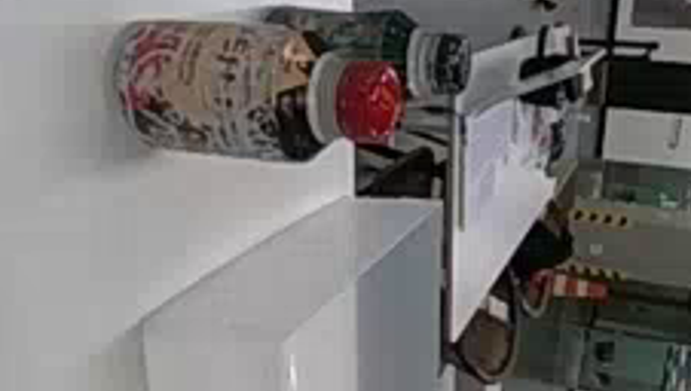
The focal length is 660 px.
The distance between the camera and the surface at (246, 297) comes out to 39 cm.
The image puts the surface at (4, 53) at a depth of 29 cm.
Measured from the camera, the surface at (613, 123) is 1034 cm away.
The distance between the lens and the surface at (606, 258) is 828 cm.
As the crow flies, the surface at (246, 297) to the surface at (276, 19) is 18 cm.
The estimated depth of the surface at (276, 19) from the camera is 44 cm.
